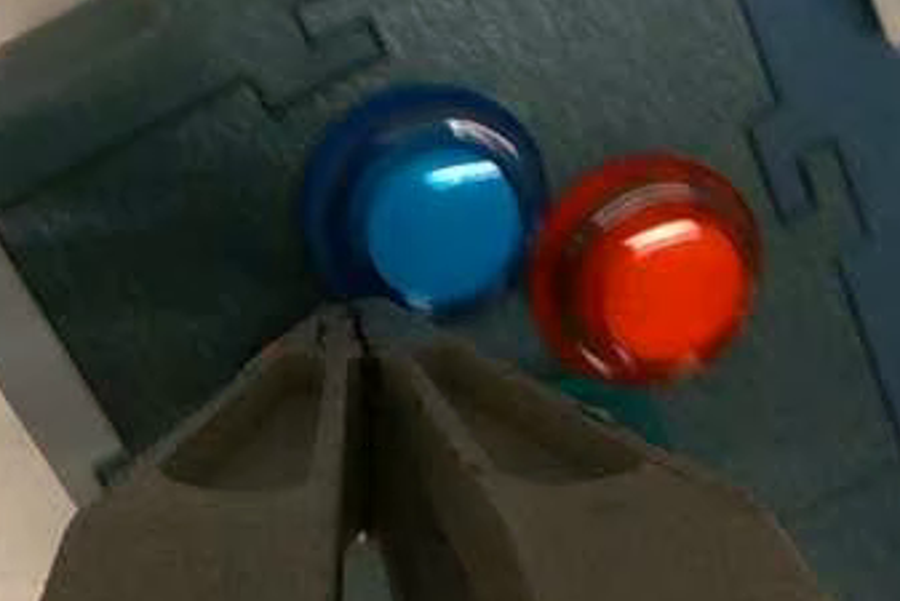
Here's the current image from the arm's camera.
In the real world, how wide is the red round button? Around 3 cm.
